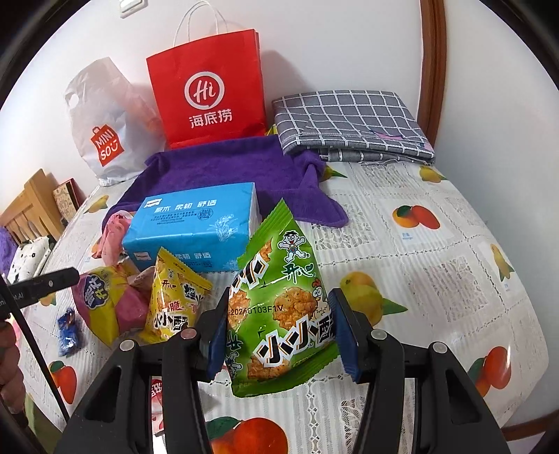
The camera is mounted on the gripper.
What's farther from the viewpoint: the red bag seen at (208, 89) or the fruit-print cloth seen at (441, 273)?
Depth comparison of the red bag seen at (208, 89) and the fruit-print cloth seen at (441, 273): the farther is the red bag.

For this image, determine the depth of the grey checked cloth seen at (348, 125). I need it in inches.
In camera coordinates, the grey checked cloth seen at (348, 125) has a depth of 15.4 inches.

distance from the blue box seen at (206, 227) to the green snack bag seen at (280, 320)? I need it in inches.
The distance from the blue box seen at (206, 227) to the green snack bag seen at (280, 320) is 5.4 inches.

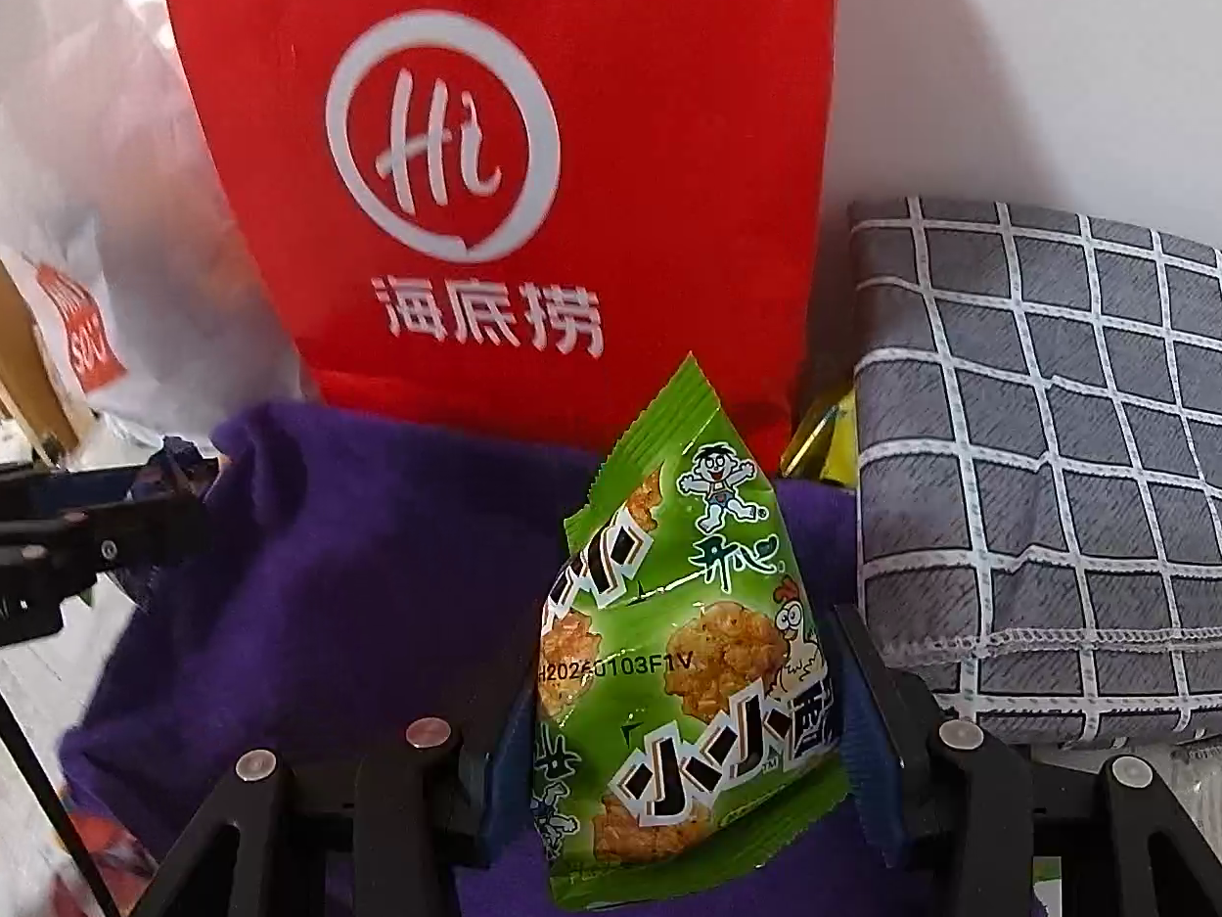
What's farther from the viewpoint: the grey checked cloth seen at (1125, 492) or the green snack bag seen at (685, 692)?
Depth comparison of the grey checked cloth seen at (1125, 492) and the green snack bag seen at (685, 692): the farther is the grey checked cloth.

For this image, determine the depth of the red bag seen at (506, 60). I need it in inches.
In camera coordinates, the red bag seen at (506, 60) has a depth of 5.0 inches.

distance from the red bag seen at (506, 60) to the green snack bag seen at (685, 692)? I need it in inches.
The distance from the red bag seen at (506, 60) to the green snack bag seen at (685, 692) is 6.1 inches.

